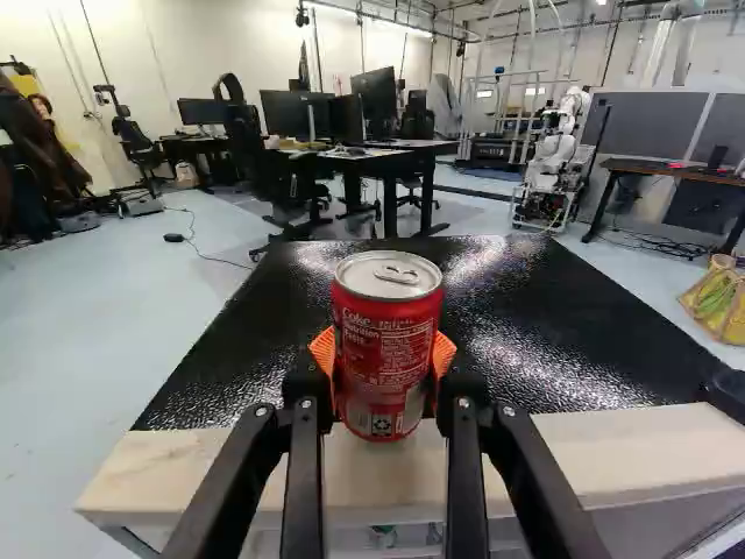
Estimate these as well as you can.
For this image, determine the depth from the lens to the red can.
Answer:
13.4 cm
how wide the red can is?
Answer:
4.9 cm
